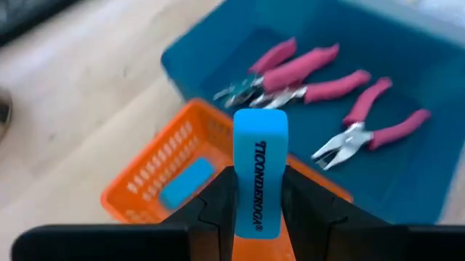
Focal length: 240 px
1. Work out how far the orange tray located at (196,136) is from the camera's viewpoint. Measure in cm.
approximately 23.7 cm
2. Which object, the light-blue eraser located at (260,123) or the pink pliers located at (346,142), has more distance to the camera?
the pink pliers
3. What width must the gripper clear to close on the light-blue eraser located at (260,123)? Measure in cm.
approximately 1.8 cm
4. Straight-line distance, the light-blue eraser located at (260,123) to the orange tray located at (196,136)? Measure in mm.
approximately 157 mm
